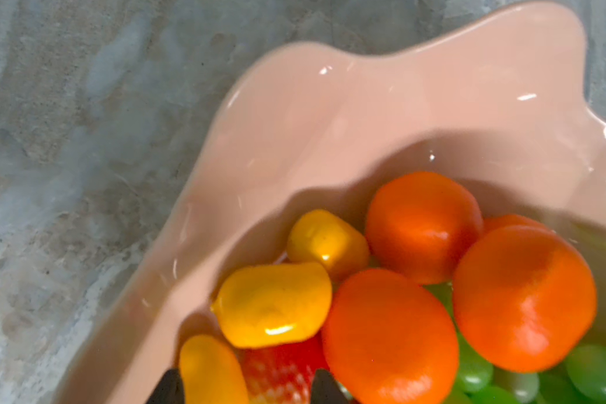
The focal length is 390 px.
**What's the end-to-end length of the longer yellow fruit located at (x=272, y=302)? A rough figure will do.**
4 centimeters

